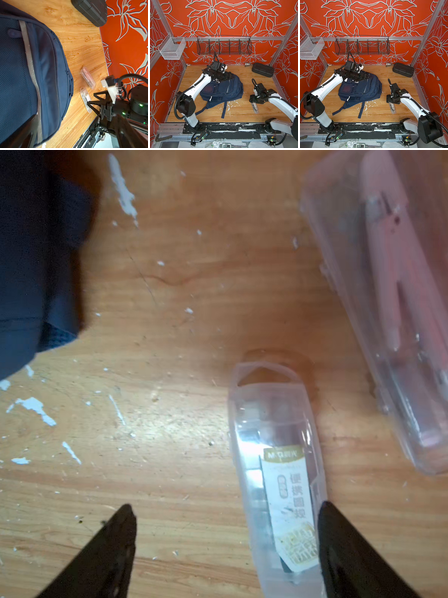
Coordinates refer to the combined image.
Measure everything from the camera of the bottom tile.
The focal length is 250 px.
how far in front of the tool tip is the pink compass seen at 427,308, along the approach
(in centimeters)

4.7 cm.

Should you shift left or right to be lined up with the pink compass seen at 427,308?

Right.

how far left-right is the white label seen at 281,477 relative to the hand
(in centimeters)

3.0 cm right.

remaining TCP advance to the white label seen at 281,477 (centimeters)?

3.2 cm.

